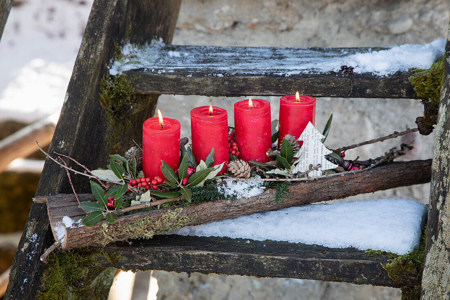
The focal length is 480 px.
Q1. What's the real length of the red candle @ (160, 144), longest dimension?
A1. 0.100 m

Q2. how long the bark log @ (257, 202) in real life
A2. 0.618 m

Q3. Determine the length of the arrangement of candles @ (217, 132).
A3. 0.278 m

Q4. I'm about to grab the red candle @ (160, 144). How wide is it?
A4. 0.057 m

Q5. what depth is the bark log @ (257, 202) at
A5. 0.773 m

